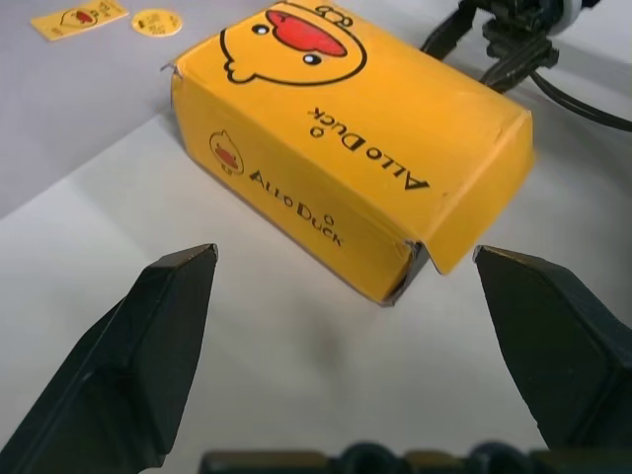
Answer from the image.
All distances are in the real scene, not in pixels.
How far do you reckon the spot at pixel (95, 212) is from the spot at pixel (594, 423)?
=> approx. 25.9cm
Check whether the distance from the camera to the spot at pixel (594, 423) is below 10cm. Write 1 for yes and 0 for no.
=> 1
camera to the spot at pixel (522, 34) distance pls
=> approx. 26.8cm
